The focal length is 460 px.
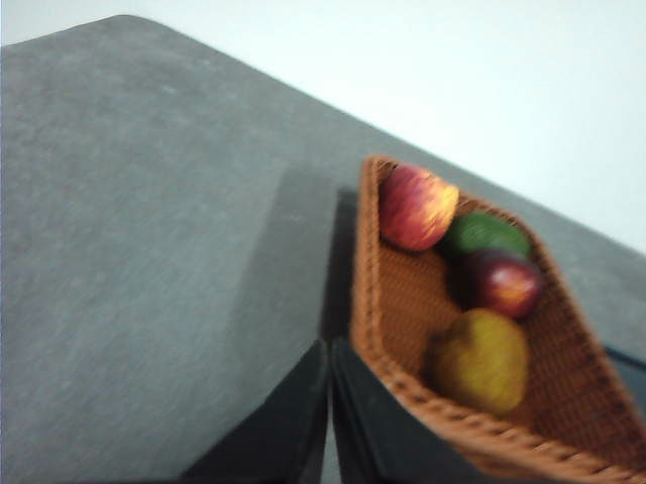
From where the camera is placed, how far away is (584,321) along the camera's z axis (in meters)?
0.351

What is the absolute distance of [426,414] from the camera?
0.693ft

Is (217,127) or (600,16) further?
(600,16)

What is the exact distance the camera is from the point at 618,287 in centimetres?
64.0

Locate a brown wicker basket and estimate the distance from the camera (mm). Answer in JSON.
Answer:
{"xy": [404, 304], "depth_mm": 360}

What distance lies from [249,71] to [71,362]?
0.551m

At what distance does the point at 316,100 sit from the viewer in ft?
2.315

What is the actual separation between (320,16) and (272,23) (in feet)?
0.227

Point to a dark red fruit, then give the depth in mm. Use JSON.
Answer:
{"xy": [505, 285], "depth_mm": 359}

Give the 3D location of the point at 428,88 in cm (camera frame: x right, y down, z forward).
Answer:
(14.8, -23.4, 69.6)

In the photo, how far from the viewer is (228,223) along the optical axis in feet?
1.175

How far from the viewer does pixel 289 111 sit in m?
0.615

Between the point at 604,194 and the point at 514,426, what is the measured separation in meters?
0.634

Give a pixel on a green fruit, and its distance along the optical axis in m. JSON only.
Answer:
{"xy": [487, 235], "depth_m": 0.413}

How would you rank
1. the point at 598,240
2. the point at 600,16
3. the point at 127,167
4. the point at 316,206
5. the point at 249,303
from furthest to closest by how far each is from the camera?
the point at 598,240 → the point at 600,16 → the point at 316,206 → the point at 127,167 → the point at 249,303

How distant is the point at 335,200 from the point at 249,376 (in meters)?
0.250

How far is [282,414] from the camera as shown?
84 mm

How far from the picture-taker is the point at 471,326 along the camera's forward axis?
0.289 metres

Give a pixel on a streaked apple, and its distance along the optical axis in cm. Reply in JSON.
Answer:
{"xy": [416, 207], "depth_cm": 38.5}

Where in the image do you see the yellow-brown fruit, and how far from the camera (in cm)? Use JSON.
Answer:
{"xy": [483, 359], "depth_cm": 27.3}

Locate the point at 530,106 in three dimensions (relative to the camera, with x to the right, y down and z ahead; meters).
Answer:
(0.307, -0.210, 0.710)

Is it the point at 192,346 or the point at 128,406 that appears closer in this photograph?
the point at 128,406
